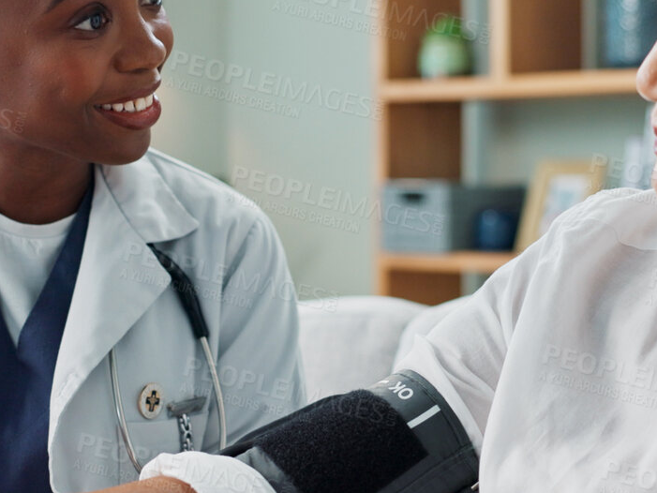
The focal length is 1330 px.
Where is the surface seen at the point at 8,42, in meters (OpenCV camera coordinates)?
(-0.33, -0.21, 1.39)

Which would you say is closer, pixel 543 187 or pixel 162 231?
pixel 162 231

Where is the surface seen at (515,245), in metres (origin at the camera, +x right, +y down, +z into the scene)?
(0.50, 0.00, 3.57)

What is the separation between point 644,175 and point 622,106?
1.38 feet

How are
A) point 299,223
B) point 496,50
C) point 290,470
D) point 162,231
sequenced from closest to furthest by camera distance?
point 290,470, point 162,231, point 496,50, point 299,223

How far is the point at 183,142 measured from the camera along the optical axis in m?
4.53

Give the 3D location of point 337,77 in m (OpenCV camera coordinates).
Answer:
(0.03, -0.53, 4.21)

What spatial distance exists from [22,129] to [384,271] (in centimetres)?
231

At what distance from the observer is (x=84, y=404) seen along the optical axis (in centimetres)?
137

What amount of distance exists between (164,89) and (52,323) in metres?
3.06

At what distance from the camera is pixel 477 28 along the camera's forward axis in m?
3.82

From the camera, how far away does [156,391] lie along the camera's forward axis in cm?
141

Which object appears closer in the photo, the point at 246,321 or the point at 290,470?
the point at 290,470

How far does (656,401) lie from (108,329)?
574 mm

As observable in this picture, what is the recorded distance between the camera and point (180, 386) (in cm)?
144

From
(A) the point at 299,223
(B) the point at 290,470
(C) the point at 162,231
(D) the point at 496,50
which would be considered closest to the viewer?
(B) the point at 290,470

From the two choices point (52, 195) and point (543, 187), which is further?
point (543, 187)

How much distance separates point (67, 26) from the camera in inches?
54.7

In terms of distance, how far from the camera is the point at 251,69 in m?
4.54

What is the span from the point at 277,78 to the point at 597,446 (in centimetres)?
345

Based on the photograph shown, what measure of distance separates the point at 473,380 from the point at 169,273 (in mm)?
400

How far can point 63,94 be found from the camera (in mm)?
1380

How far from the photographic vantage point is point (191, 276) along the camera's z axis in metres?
1.48
